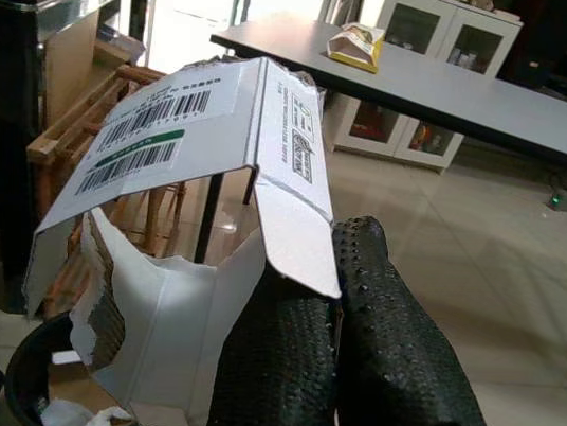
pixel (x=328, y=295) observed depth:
2.6 inches.
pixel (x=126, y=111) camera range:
4.6 inches.
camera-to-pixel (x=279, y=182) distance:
3.2 inches.
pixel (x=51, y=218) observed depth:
3.9 inches.
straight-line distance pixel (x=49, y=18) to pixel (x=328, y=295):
31.2 inches.
